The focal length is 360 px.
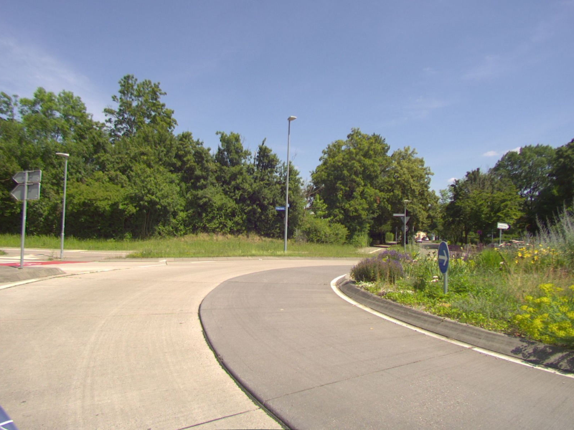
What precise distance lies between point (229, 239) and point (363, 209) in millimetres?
21247

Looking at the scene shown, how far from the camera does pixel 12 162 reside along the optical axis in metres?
27.2

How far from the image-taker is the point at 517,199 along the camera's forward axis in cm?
5165

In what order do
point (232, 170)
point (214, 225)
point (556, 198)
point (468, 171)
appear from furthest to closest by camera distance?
1. point (468, 171)
2. point (556, 198)
3. point (232, 170)
4. point (214, 225)

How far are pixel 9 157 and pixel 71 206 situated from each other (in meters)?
8.07

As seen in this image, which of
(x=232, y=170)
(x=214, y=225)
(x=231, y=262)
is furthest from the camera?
(x=232, y=170)

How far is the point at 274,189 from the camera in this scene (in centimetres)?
3305

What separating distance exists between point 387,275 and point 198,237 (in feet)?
78.9

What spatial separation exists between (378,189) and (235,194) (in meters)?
25.5

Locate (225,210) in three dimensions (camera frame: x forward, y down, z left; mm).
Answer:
(31033, -378, 5414)

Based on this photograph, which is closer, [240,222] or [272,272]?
[272,272]

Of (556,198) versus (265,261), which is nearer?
(265,261)

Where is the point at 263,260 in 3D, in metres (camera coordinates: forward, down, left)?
(19.41, 2.42, 1.30)

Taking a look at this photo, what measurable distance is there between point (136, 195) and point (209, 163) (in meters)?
7.17

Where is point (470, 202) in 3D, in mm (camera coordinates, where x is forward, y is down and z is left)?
(54803, -1795, -26831)

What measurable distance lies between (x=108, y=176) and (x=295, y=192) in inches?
663

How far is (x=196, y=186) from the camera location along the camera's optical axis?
99.2ft

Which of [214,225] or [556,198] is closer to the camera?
[214,225]

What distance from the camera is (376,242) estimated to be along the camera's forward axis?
64.5 metres

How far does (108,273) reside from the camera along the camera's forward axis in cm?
1124

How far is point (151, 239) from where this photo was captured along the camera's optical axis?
2856cm

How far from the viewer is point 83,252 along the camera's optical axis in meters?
21.4

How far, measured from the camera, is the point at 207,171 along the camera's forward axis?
30859 mm
